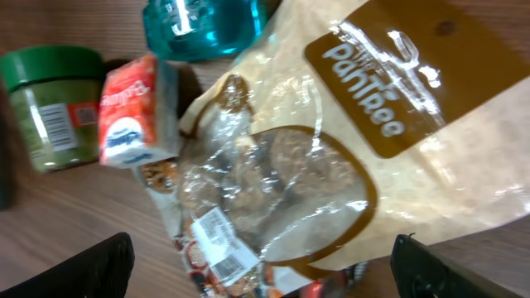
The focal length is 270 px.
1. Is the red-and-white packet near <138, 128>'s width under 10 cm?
Yes.
